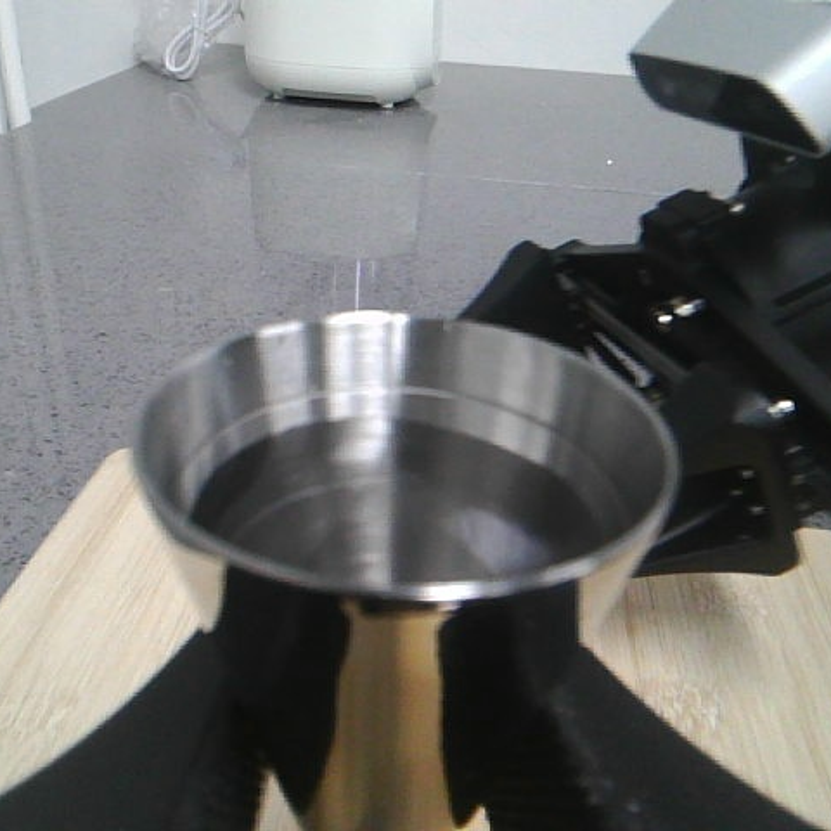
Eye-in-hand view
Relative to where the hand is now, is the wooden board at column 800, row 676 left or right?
right
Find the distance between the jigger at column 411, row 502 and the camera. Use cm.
approximately 9.8 cm
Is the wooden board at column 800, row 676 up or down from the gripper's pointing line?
down
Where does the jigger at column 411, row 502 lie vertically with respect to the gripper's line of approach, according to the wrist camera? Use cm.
up by 2.4 cm
